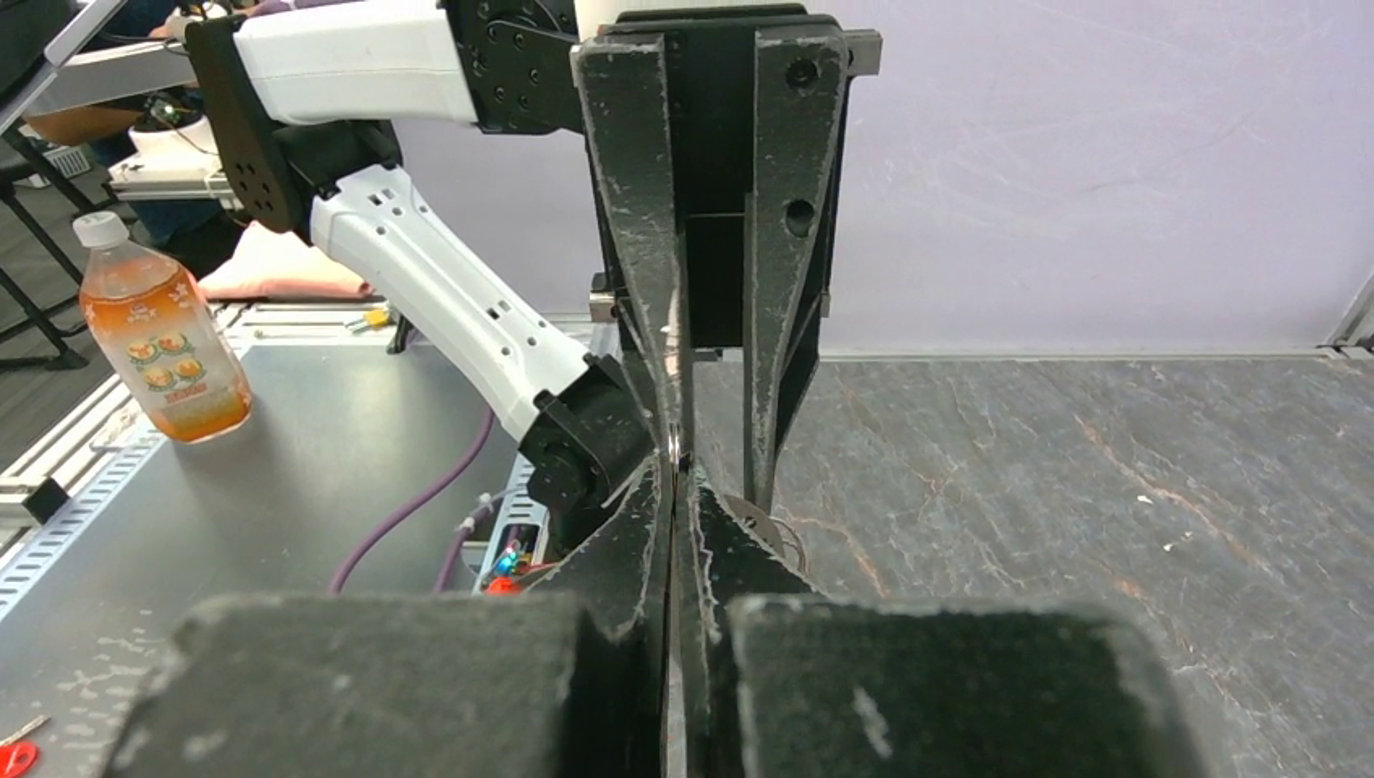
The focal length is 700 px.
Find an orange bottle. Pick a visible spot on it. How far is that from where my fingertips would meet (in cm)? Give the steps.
Where the fingertips would meet: pixel (676, 470), depth: about 15.0 cm
Orange bottle: pixel (164, 347), depth: about 57.1 cm
Ahead = object depth - fingertip depth = 57.1 - 15.0 = 42.1 cm
Right of the fingertips: about -42.5 cm
Down from the fingertips: about -5.3 cm
Distance = sqrt(ahead^2 + right^2 + down^2) = sqrt(42.1^2 + (-42.5)^2 + (-5.3)^2) = 60.1 cm
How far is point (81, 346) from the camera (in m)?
2.17
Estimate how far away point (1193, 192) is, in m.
0.66
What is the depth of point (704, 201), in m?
0.19
